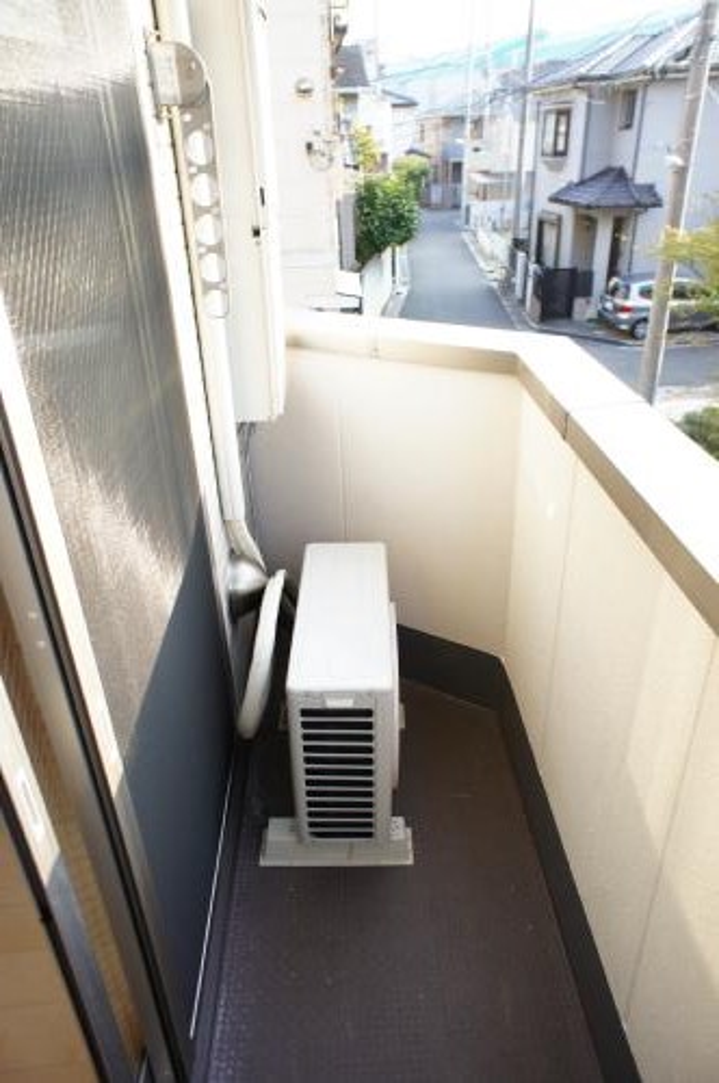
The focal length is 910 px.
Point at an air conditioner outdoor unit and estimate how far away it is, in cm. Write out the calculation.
Pixel: (343, 715)
Endpoints: (338, 863), (347, 544)
Span in the image = sqrt((347 - 338)^2 + (863 - 544)^2) = 319 px
Physical span ≈ 72.9 cm
Depth = focal length * physical span / span in the image = 910 * 72.9 / 319 = 208.0 cm
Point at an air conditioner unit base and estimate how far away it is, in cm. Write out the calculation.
Pixel: (334, 850)
Endpoints: (263, 845), (410, 847)
Span in the image = sqrt((410 - 263)^2 + (847 - 845)^2) = 147 px
Physical span ≈ 35.2 cm
Depth = focal length * physical span / span in the image = 910 * 35.2 / 147 = 217.9 cm
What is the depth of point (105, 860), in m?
1.402
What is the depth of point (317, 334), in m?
2.479
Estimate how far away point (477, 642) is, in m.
2.545
